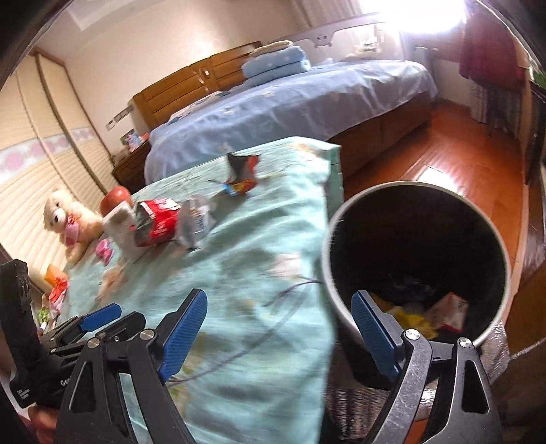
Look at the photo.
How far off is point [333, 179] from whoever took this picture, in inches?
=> Roughly 18.3 inches from the viewpoint.
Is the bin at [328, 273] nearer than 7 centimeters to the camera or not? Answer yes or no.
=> No.
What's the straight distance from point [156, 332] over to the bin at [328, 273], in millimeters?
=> Close to 138 millimeters.
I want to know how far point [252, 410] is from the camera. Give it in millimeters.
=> It's 99 millimeters away.
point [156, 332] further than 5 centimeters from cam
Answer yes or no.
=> Yes.
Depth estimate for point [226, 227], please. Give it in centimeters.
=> Roughly 22.3 centimeters.
